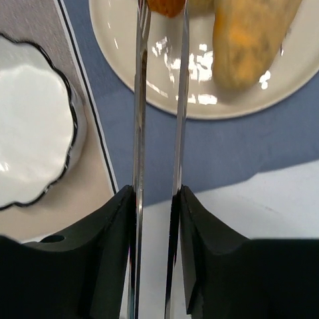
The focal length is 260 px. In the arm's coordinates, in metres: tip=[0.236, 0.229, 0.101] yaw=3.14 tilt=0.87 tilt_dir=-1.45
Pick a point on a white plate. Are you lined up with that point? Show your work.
White plate: at (122, 46)
Spot straight below the gripper: (174, 180)
Error right in the picture: about -0.045 m
Error up in the picture: about 0.114 m
Picture right, in the arm's axes = (cos(yaw), sin(yaw)) = (cos(3.14), sin(3.14)) = (-1.000, 0.002)
Picture up, in the arm's axes = (-sin(yaw), cos(yaw)) = (-0.002, -1.000)
Move = error right * picture right + error up * picture up = -0.045 * (-1.000, 0.002) + 0.114 * (-0.002, -1.000) = (0.045, -0.114) m
Target = tip + move = (0.236, 0.229) + (0.045, -0.114) = (0.281, 0.115) m
Length of the move = sqrt(0.045^2 + (-0.114)^2) = 0.123 m
Lined up (within 0.02 m)? 0.123 >= 0.02, so no
